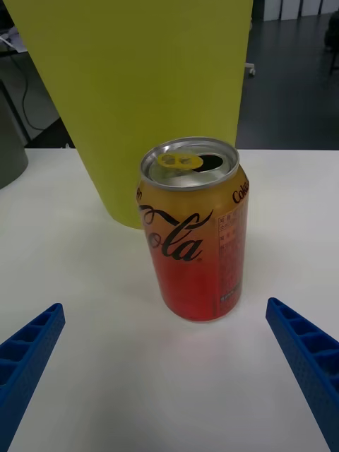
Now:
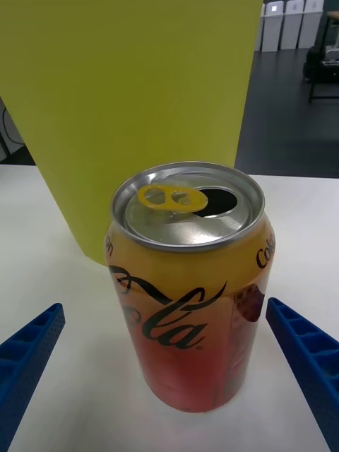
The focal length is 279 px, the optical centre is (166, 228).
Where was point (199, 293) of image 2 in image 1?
[196, 217]
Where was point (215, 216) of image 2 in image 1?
[208, 171]
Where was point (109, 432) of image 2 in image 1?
[139, 334]
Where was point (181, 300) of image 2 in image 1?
[185, 222]
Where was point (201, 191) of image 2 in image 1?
[200, 156]
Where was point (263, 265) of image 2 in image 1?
[237, 201]
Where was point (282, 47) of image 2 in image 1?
[303, 14]
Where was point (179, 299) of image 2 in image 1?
[183, 221]
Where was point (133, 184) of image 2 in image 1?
[154, 153]
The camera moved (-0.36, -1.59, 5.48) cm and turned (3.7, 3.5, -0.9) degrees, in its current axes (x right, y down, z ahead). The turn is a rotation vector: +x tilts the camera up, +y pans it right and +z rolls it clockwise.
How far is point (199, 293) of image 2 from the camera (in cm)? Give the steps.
Match in image 1: (196, 217)
Lens distortion: small
With the camera's turn undone = (196, 217) rotated by (-3.7, -3.5, 0.9) degrees = (179, 235)
Shift in y = 235 - 293 = -58 px
Pixels from centre = 235 - 228 = 7 px
Depth = (focal length * move down - pixels from centre * move ahead) / shift = (279 * (-1.59) - 7 * 5.48) / (-58) = (-443.61 - 38.36) / (-58) = -481.97 / (-58) = 8.3 cm
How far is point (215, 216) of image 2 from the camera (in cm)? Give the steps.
Match in image 1: (208, 171)
Lens distortion: small
With the camera's turn undone = (208, 171) rotated by (-3.7, -3.5, 0.9) degrees = (191, 190)
Shift in y = 190 - 216 = -26 px
Pixels from centre = 190 - 228 = -38 px
Depth = (focal length * move down - pixels from centre * move ahead) / shift = (279 * (-1.59) - (-38) * 5.48) / (-26) = (-443.61 - (-208.24)) / (-26) = -235.37 / (-26) = 9.1 cm
